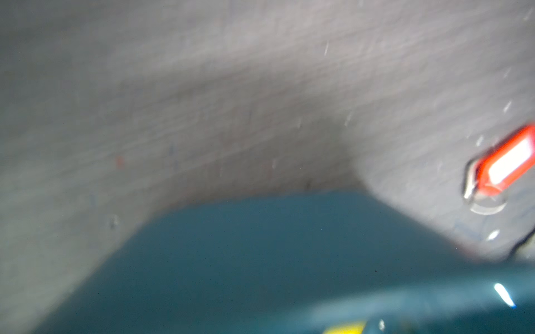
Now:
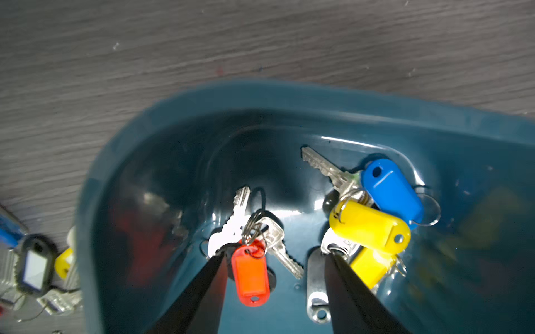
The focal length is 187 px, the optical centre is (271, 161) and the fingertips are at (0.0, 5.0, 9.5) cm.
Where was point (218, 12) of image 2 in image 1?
[100, 99]
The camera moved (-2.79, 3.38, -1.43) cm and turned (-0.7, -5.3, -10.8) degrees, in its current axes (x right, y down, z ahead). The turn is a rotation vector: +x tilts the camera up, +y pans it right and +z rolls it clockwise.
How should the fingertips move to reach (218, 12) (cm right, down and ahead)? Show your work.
Same point in image 1: (100, 99)
Lens distortion: small
Without the rotation = (100, 99) rotated by (0.7, 5.3, 10.8) degrees = (142, 74)
Parallax in x = 142 − 218 = -76 px
Pixels from centre = 142 − 271 = -129 px
Depth = (focal length × move right − pixels from centre × move ahead) ÷ parallax = (187 × (-2.79) − (-129) × (-1.43)) ÷ (-76) = (-521.73 − 184.47) ÷ (-76) = -706.2 ÷ (-76) = 9.3 cm
Right of the camera ≈ -2.6 cm
Down from the camera ≈ -7.0 cm
From the fingertips = (right, down, depth) − fingertips = (-2.6, -7.0, 9.3) − (0.0, 5.0, 9.5) = (-2.6, -12.0, -0.2) cm
If I closed now, would that point be between the fingertips? no
